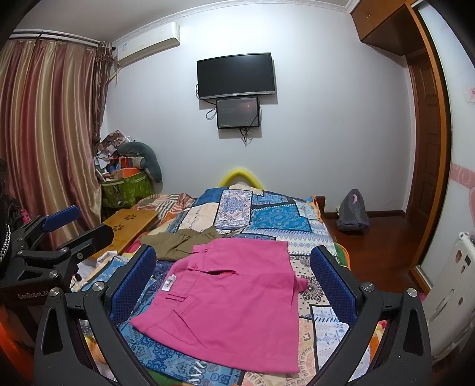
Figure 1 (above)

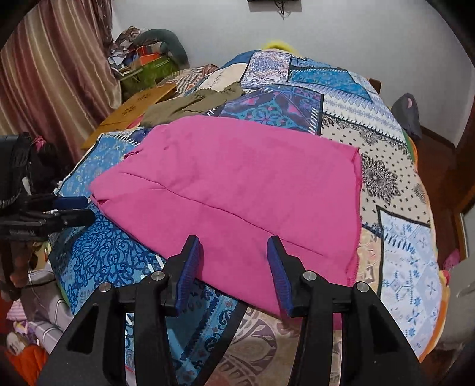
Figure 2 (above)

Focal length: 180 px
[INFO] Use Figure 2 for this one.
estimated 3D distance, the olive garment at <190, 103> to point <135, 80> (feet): 4.5
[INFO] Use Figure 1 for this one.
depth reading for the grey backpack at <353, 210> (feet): 4.8
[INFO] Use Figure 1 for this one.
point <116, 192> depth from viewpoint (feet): 5.3
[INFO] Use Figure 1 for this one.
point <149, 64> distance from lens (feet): 5.1
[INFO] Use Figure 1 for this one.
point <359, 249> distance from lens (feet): 4.1
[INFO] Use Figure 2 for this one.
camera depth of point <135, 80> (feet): 4.2
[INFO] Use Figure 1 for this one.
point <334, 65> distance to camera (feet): 4.1
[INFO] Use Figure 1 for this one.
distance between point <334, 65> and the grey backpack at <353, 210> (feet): 4.8
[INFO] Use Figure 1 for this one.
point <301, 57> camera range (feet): 4.3
